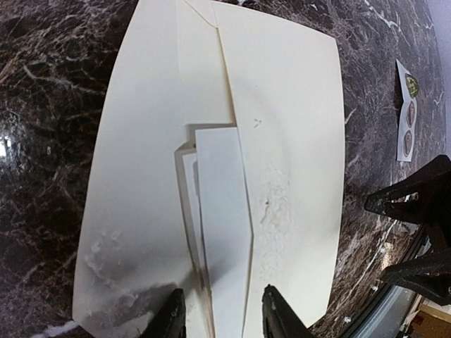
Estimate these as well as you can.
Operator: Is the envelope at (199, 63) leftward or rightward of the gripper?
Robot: Left.
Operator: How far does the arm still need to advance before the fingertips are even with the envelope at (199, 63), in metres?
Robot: 0.038 m.
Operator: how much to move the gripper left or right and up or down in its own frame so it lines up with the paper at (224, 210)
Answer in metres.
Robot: 0.001 m to the left, 0.028 m up.
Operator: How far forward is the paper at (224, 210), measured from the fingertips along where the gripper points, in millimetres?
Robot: 25 mm.
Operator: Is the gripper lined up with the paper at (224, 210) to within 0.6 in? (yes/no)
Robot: No.
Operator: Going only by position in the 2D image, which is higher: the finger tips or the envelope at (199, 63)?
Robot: The envelope at (199, 63).
